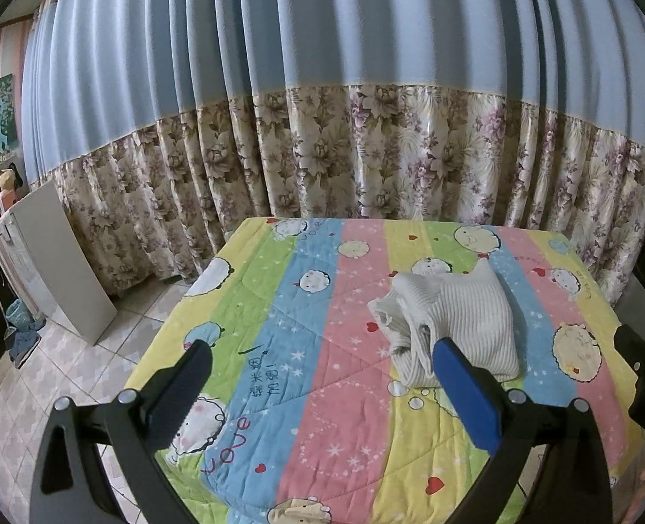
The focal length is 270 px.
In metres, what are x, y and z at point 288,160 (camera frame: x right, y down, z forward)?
(-0.130, -0.385, 0.970)

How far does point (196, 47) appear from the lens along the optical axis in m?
0.645

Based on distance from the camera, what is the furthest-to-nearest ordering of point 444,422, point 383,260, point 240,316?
point 383,260 → point 240,316 → point 444,422

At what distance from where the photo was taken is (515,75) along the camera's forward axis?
0.552 metres

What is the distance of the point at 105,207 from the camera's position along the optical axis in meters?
1.187

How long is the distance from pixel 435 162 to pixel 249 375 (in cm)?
79.3

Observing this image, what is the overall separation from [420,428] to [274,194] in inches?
36.25

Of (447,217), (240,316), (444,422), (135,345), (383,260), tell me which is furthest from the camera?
(135,345)

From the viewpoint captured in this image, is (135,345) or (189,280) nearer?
(135,345)

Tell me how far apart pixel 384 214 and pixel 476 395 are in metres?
0.992

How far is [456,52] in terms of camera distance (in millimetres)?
579

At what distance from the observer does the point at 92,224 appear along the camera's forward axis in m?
1.159

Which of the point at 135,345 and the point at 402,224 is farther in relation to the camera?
the point at 135,345

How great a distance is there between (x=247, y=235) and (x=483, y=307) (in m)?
0.628

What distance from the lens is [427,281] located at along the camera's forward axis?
429 millimetres

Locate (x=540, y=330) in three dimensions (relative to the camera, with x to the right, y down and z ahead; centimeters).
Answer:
(41.7, 13.2, 38.0)

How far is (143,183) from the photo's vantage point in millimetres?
1104

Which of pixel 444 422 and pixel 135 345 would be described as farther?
pixel 135 345

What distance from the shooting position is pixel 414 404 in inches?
12.80

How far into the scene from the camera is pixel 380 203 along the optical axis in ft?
3.224

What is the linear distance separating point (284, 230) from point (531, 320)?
667mm

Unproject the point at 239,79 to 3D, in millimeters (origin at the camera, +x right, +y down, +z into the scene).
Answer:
(-291, -643, 763)

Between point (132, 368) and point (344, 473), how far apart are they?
1281 millimetres
